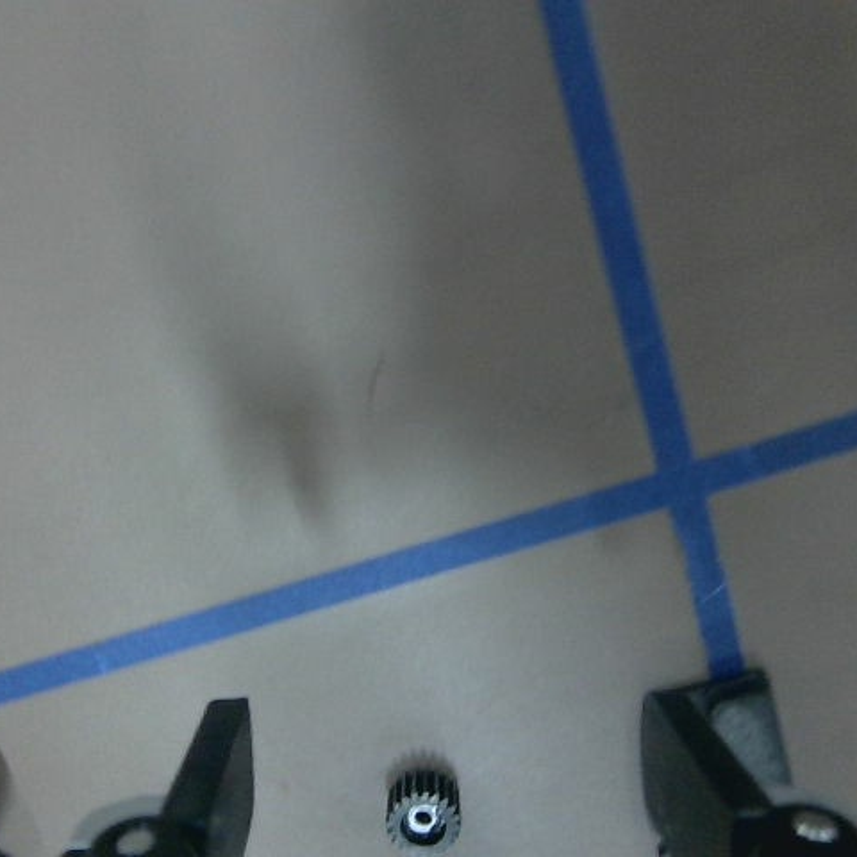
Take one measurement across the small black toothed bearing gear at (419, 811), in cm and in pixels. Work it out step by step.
Real size ≈ 2.2 cm
Opposite edges: (388, 811), (459, 811)
Apparent size = 459 - 388 = 71 px
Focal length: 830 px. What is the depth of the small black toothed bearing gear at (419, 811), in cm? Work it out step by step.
Distance = focal length × real size / apparent size = 830 × 2.2 / 71 = 25.7 cm
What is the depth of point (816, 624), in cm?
23.8
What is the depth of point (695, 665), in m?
0.24
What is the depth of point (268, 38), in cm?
22.0
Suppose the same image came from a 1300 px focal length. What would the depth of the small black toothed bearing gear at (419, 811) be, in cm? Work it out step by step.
Distance = focal length × real size / apparent size = 1300 × 2.2 / 71 = 40.3 cm
